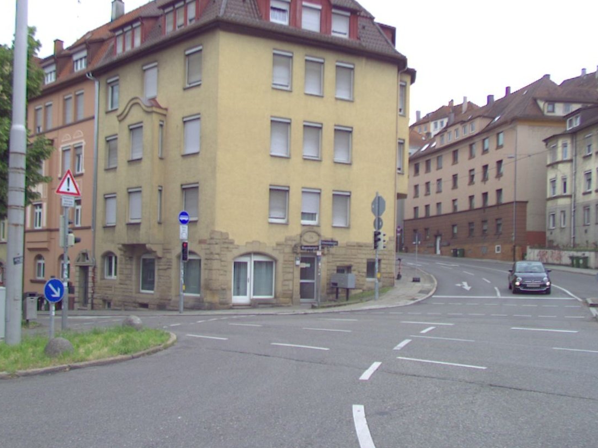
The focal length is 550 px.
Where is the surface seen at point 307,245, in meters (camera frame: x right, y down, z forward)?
(0.37, 1.01, 27.05)

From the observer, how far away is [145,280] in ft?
95.2

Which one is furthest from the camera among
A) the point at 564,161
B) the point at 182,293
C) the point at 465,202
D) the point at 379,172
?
the point at 465,202

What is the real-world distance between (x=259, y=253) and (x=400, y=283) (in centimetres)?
994

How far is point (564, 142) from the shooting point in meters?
49.9

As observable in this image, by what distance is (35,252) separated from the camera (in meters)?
34.9

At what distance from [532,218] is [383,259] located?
32.5 meters

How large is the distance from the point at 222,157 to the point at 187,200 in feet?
9.34

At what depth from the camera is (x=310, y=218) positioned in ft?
90.5

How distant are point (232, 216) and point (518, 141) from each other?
1582 inches

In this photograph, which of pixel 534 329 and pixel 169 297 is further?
pixel 169 297

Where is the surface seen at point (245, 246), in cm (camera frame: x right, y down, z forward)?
(-252, 104, 2558)

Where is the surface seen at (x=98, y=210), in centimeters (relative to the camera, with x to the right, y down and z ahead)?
(-1163, -77, 3085)

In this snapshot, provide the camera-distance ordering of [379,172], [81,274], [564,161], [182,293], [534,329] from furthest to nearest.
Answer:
1. [564,161]
2. [81,274]
3. [379,172]
4. [182,293]
5. [534,329]

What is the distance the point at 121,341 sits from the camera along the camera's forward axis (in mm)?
11722

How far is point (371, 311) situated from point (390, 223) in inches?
341

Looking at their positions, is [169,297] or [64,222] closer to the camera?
[169,297]

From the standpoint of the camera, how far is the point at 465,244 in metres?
64.5

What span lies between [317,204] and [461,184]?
42455mm

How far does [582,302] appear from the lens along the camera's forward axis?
72.3 ft

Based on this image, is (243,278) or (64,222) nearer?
(243,278)

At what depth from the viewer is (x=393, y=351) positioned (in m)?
10.2

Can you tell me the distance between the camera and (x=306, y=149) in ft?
90.5
